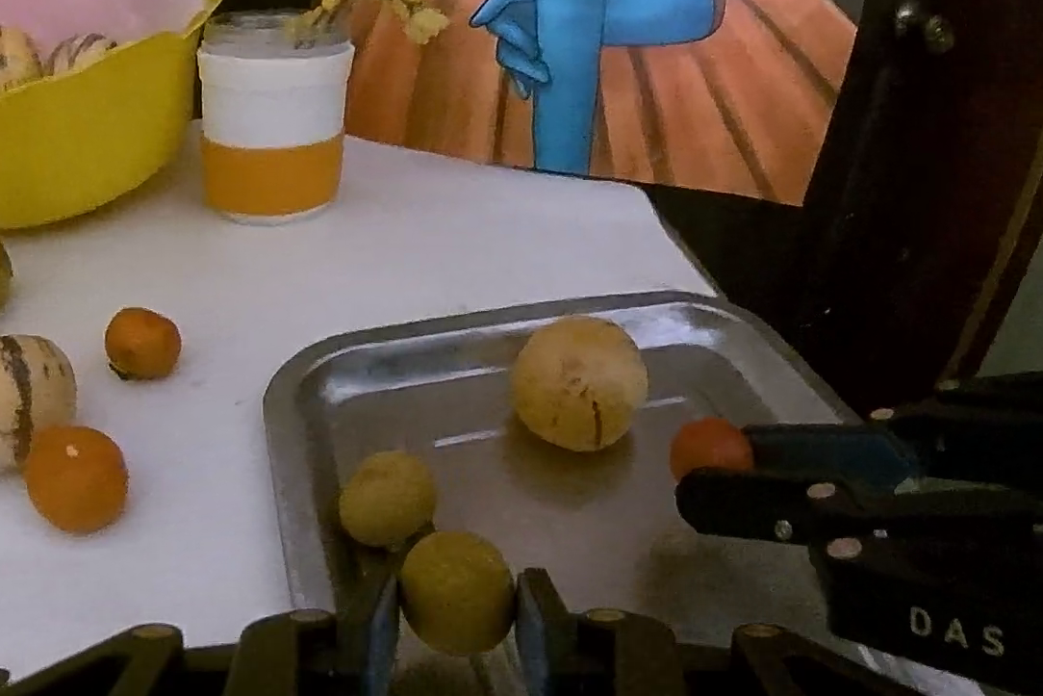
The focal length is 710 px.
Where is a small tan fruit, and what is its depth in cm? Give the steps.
Pixel: (389, 499)
Edges: (340, 499), (436, 499)
Size in the image = 436 - 340 = 96 px
Real size ≈ 2.7 cm
Depth = focal length × real size / size in the image = 710 × 2.7 / 96 = 20.0 cm
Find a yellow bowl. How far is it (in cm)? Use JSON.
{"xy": [57, 146], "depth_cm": 29.0}
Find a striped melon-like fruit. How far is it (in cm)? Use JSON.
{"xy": [4, 390], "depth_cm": 18.4}
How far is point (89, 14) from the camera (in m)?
0.315
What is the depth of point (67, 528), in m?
0.187
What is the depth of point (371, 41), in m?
0.636
